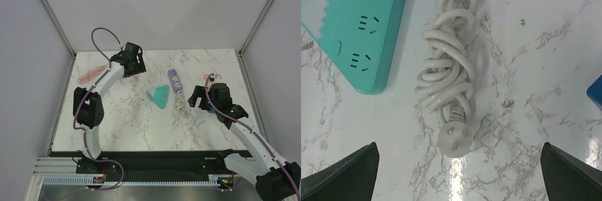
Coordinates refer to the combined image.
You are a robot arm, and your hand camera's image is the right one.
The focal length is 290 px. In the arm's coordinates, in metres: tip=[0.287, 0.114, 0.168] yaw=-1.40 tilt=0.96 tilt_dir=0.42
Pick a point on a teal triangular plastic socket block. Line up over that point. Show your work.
Teal triangular plastic socket block: at (356, 21)
Spot straight below the gripper: (511, 138)
Offset right in the picture: about -0.159 m
Offset up in the picture: about 0.127 m
Picture right, in the arm's axes = (cos(yaw), sin(yaw)) = (cos(-1.40), sin(-1.40)) = (0.170, -0.985)
Picture up, in the arm's axes = (-sin(yaw), cos(yaw)) = (0.985, 0.170)
Move = offset right * picture right + offset up * picture up = -0.159 * (0.170, -0.985) + 0.127 * (0.985, 0.170) = (0.098, 0.178) m
Target = tip + move = (0.287, 0.114) + (0.098, 0.178) = (0.385, 0.292) m
Length of the move = sqrt(0.098^2 + 0.178^2) = 0.203 m
Lined up to begin with (within 0.02 m)? 0.203 >= 0.02, so no
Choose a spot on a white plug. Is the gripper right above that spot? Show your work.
White plug: at (452, 139)
Spot straight below the gripper: (511, 138)
Offset right in the picture: about -0.048 m
Offset up in the picture: about 0.001 m
Picture right, in the arm's axes = (cos(yaw), sin(yaw)) = (cos(-1.40), sin(-1.40)) = (0.170, -0.985)
Picture up, in the arm's axes = (-sin(yaw), cos(yaw)) = (0.985, 0.170)
Move = offset right * picture right + offset up * picture up = -0.048 * (0.170, -0.985) + 0.001 * (0.985, 0.170) = (-0.007, 0.047) m
Target = tip + move = (0.287, 0.114) + (-0.007, 0.047) = (0.280, 0.161) m
Length of the move = sqrt((-0.007)^2 + 0.047^2) = 0.048 m
Lined up (within 0.02 m)? 0.048 >= 0.02, so no
